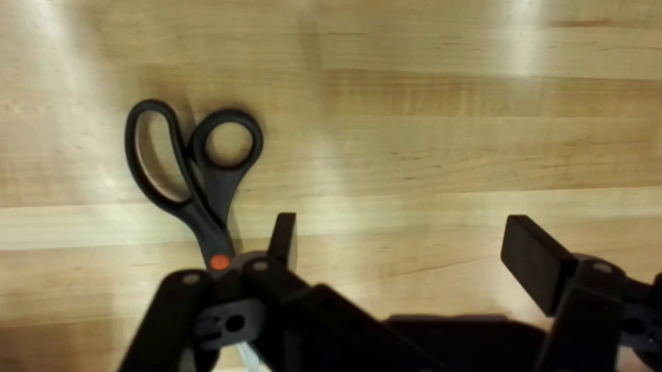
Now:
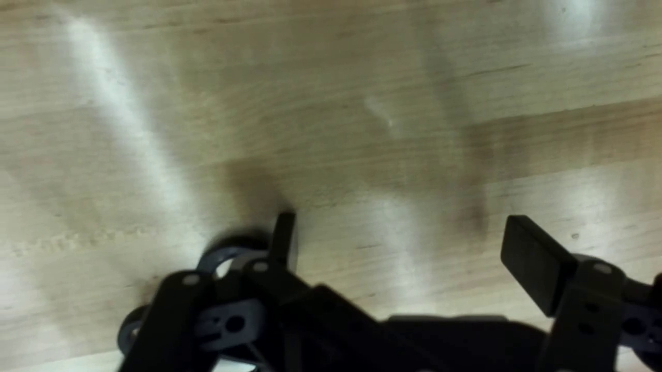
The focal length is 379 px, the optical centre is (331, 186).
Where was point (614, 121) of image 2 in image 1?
[427, 84]
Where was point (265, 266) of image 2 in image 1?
on the gripper
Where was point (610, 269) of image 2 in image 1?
on the gripper
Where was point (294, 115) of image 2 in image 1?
[202, 38]
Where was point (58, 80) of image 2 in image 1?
out of view
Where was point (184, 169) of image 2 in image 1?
[116, 63]
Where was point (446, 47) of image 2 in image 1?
[313, 10]
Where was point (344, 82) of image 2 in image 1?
[241, 21]
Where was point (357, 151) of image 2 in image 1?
[247, 73]
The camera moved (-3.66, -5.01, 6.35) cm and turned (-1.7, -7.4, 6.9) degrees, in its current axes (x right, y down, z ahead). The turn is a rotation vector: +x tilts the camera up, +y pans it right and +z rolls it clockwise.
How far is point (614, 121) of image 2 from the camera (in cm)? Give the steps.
In image 1: (427, 84)
Lens distortion: small
With the camera's turn undone = (427, 84) rotated by (1.7, 7.4, -6.9) degrees = (468, 53)
Shift in x = 468 - 614 = -146 px
Pixels from centre = 468 - 331 = 137 px
Depth = (focal length × move right - pixels from centre × move ahead) / shift = (379 × (-3.66) - 137 × 6.35) / (-146) = (-1387.14 - 869.95) / (-146) = -2257.09 / (-146) = 15.5 cm
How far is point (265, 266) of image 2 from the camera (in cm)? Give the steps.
In image 1: it moves with the camera, so can't triangulate
Estimated depth ≈ 11.2 cm
